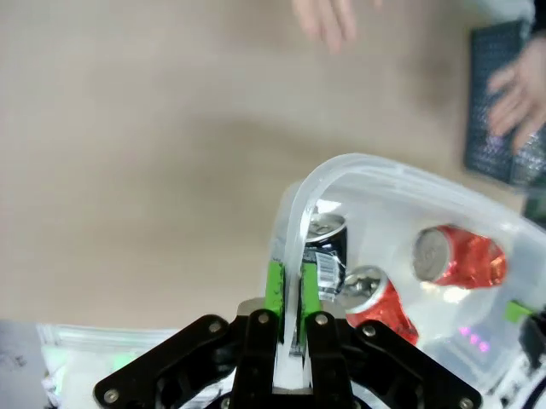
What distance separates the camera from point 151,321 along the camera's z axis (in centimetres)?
43.8

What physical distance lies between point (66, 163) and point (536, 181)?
2.516 ft

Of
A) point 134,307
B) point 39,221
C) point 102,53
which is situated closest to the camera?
point 102,53

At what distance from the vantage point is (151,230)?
40.0 centimetres

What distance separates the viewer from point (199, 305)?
45.0cm

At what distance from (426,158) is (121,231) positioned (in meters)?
0.491

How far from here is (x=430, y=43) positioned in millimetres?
417

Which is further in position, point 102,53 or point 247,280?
point 247,280

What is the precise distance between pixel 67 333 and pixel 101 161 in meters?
0.458

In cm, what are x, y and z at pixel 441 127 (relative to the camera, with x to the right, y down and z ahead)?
(29.1, -14.1, 46.8)

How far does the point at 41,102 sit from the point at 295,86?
347 millimetres

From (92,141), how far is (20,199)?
14.6cm

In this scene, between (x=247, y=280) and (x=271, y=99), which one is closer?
(x=271, y=99)

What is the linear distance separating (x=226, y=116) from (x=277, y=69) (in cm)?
9.2

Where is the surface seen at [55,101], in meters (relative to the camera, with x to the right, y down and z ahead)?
(-0.283, -0.140, 0.316)

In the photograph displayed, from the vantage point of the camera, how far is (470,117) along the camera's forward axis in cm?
46.5

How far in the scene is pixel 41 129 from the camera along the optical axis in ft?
1.049

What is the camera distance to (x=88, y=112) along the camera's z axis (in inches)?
13.16

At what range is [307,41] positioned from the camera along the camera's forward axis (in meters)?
0.376

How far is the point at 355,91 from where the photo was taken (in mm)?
413

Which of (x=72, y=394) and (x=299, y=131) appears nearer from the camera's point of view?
(x=299, y=131)

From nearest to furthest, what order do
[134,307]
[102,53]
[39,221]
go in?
1. [102,53]
2. [39,221]
3. [134,307]

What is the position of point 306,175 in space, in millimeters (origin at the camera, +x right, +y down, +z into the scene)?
(47, -48, 431)
